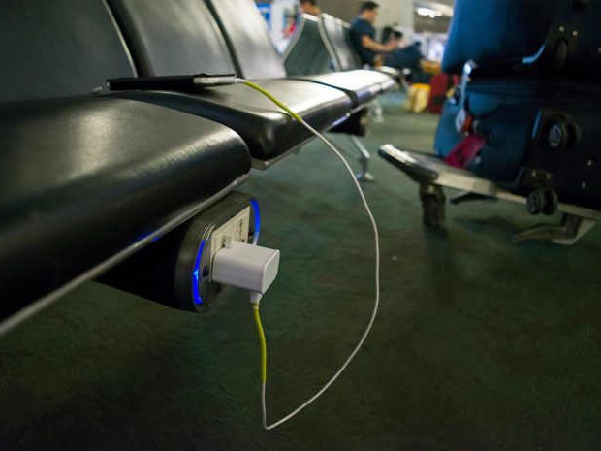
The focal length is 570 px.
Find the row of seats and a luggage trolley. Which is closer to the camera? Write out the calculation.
Row of seats: pixel (329, 50), depth ~ 335.8 cm
Luggage trolley: pixel (488, 191), depth ~ 176.0 cm
Depths: 176.0 < 335.8
Closer to the camera: luggage trolley
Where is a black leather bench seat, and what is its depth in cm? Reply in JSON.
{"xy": [261, 112], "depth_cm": 97.4}
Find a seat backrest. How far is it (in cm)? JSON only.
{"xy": [307, 49], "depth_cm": 363.1}
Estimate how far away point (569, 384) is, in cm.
121.8
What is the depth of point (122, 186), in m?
0.706
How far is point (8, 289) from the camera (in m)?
0.630
